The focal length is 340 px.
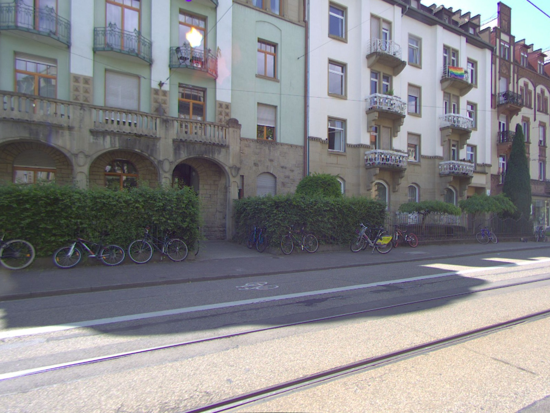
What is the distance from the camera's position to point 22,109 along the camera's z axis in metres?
11.8

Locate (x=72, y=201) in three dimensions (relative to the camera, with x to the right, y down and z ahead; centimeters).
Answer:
(-540, -12, 906)

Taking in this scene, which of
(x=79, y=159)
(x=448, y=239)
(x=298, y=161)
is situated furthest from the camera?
(x=298, y=161)

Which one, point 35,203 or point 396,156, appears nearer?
point 35,203

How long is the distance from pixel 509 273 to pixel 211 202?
40.6 ft

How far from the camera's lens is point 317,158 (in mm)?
20617

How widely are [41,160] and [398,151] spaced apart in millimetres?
19532

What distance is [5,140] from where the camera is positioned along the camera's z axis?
1252cm

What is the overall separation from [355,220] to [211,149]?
695cm

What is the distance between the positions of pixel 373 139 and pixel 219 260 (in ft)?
55.6

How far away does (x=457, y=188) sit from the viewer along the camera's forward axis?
1074 inches

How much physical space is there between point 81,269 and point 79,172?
5644mm

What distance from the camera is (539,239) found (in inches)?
828

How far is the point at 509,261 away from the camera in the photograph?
11065mm

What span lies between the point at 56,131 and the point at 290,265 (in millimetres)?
9685

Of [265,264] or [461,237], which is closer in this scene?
[265,264]

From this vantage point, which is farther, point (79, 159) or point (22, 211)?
point (79, 159)

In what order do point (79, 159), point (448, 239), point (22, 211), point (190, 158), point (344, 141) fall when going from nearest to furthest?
point (22, 211) → point (79, 159) → point (190, 158) → point (448, 239) → point (344, 141)

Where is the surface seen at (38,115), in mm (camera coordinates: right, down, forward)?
(-8273, -3056, 11937)

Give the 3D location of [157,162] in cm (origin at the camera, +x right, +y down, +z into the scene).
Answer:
(-484, -175, 1401)

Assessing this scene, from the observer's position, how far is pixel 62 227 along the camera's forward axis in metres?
8.84

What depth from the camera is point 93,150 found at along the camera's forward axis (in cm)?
1288

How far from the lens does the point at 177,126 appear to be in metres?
14.5
